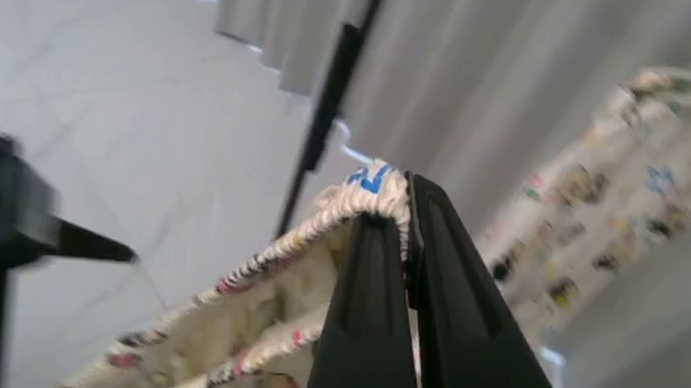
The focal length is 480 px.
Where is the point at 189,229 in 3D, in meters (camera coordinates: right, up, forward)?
(-0.403, -0.091, 1.245)

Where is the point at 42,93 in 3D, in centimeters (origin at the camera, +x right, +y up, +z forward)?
(-87.7, 29.1, 139.6)

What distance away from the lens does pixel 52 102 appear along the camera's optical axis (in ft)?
4.54

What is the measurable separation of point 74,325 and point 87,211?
30.6cm

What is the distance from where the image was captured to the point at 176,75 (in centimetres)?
163.8

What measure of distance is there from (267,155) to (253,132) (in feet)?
0.36

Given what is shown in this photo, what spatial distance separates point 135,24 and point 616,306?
1.79 meters

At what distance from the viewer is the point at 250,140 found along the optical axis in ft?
5.05

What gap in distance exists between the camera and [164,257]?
1.17 meters

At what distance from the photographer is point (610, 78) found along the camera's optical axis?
987 mm

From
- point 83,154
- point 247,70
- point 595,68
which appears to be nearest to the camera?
point 595,68

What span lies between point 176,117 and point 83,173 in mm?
345

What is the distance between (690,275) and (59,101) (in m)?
1.67

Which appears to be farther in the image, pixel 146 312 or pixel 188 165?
pixel 188 165

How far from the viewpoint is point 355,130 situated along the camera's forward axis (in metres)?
1.65

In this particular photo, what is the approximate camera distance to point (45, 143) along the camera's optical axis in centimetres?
128.1

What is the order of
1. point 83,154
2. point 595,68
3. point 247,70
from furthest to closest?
point 247,70, point 83,154, point 595,68

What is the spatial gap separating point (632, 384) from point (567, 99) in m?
0.71

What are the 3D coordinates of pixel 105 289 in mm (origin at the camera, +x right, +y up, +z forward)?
(-534, -213, 1068)

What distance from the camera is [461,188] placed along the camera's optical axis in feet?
4.56

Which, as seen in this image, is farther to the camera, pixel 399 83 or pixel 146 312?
pixel 399 83

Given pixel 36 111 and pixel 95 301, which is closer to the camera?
pixel 95 301

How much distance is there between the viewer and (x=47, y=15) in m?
1.64
